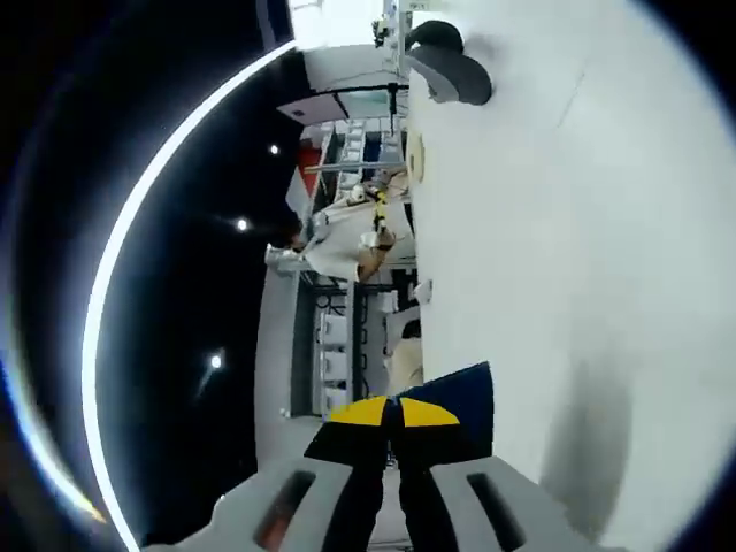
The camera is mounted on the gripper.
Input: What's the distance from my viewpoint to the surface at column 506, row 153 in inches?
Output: About 7in.
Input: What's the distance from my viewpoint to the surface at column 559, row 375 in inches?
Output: About 5in.
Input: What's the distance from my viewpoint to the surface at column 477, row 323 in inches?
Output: About 10in.
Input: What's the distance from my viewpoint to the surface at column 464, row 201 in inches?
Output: About 11in.
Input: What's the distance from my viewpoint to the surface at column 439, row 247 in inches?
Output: About 15in.
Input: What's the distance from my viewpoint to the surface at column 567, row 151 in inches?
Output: About 4in.
